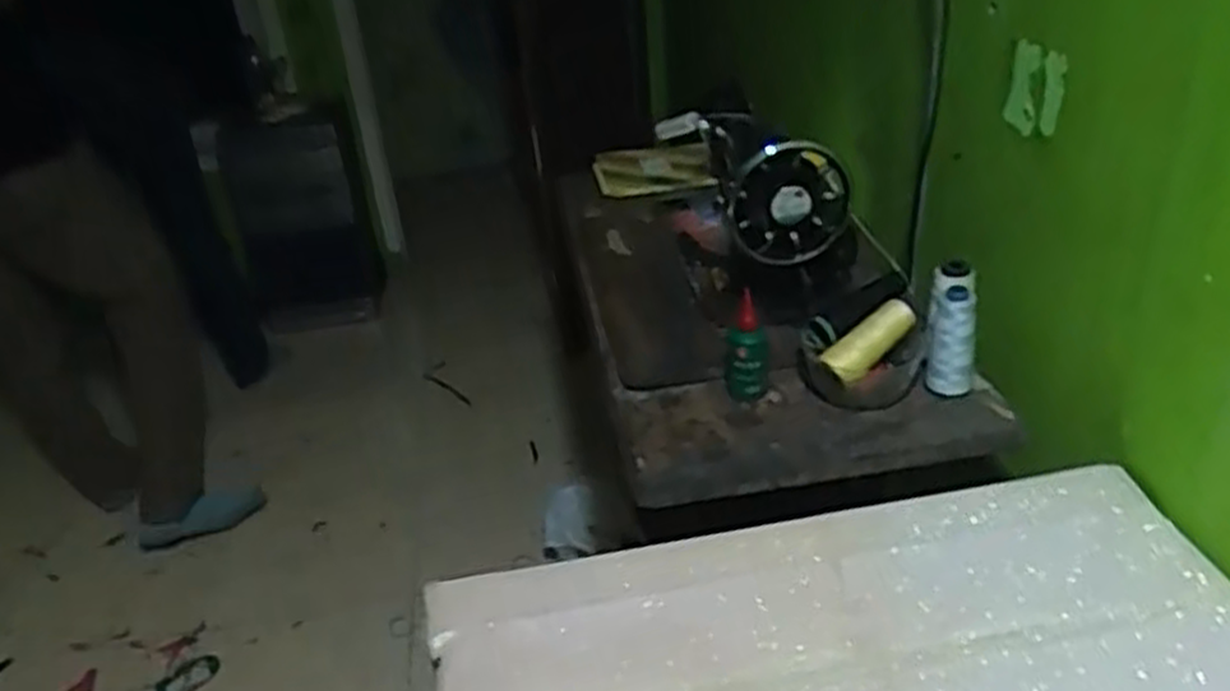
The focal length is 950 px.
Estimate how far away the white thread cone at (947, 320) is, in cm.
97.2
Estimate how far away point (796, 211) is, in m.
0.998
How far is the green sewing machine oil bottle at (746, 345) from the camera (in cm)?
98.8
